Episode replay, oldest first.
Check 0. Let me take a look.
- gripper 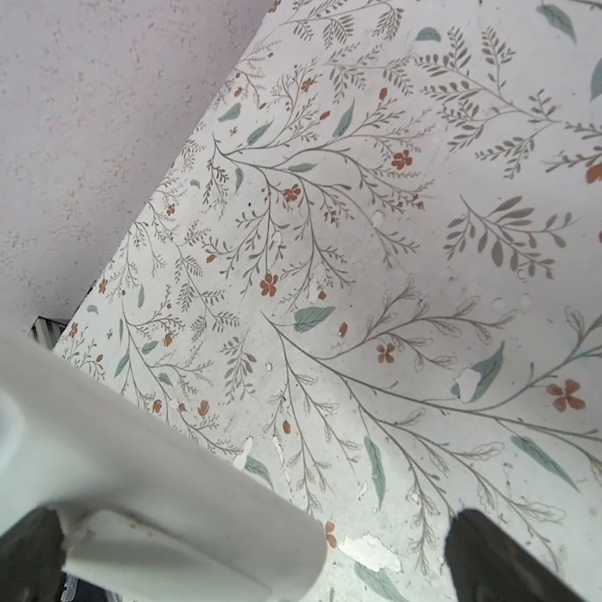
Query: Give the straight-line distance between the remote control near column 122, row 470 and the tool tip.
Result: 3.3 cm
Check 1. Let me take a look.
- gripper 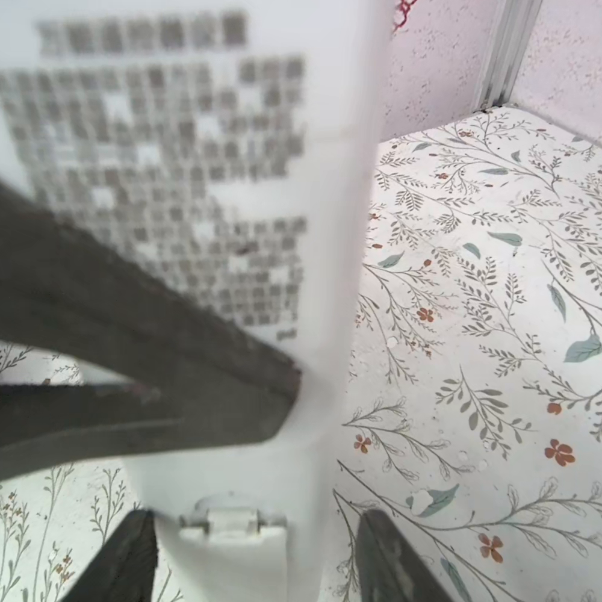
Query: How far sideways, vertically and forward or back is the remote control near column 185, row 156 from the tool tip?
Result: left by 0.7 cm, up by 8.1 cm, back by 1.5 cm
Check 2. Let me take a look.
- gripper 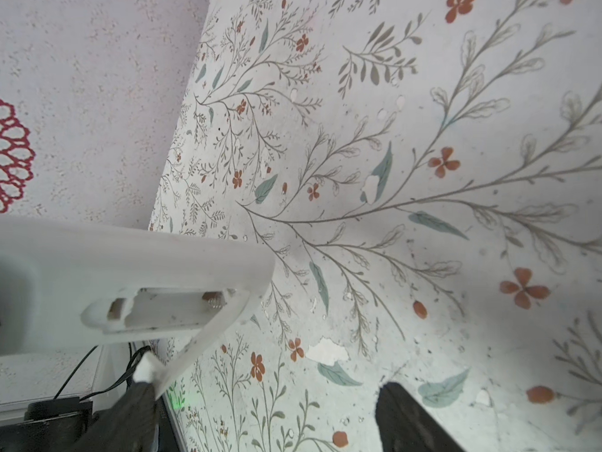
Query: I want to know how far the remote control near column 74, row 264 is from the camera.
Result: 9.5 cm
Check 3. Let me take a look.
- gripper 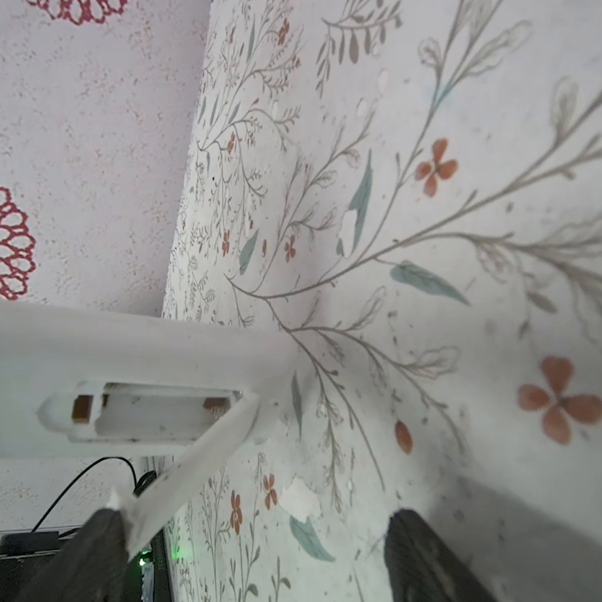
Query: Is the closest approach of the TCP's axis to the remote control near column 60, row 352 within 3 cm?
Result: no
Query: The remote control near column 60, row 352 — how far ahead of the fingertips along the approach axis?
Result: 3.4 cm
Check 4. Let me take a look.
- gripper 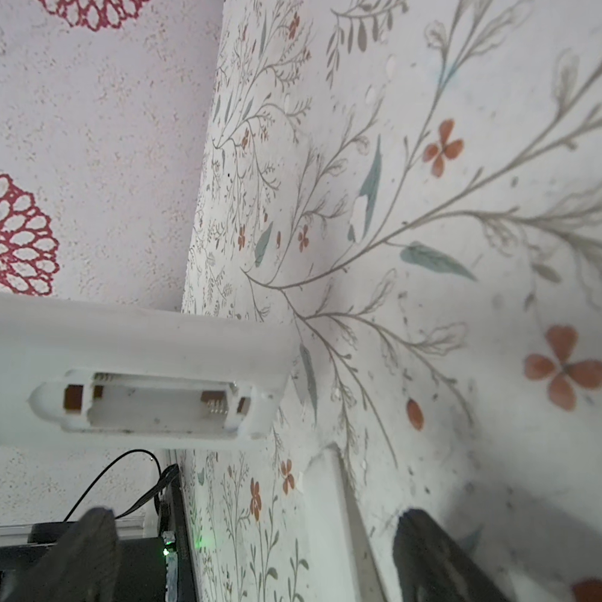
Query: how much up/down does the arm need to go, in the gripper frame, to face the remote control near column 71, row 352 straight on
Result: up by 2.2 cm
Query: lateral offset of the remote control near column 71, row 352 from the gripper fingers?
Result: left by 5.3 cm
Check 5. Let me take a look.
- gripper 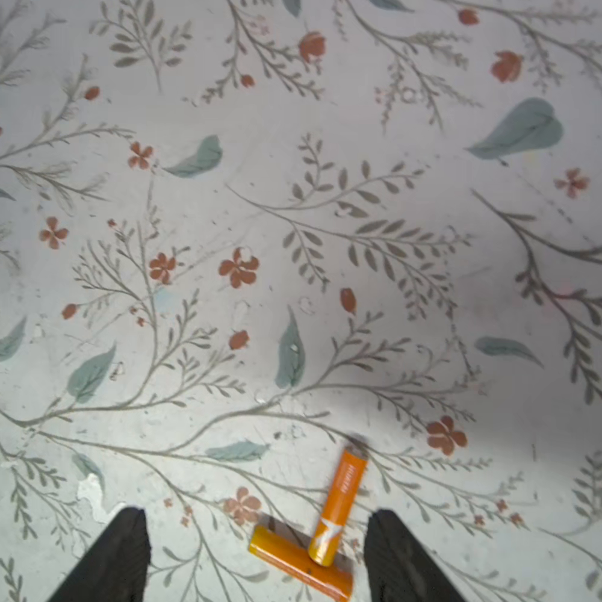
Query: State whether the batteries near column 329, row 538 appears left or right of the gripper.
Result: right
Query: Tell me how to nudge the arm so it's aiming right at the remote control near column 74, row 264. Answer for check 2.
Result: left by 6.0 cm, up by 3.5 cm
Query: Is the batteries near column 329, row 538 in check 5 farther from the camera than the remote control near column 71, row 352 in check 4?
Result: yes
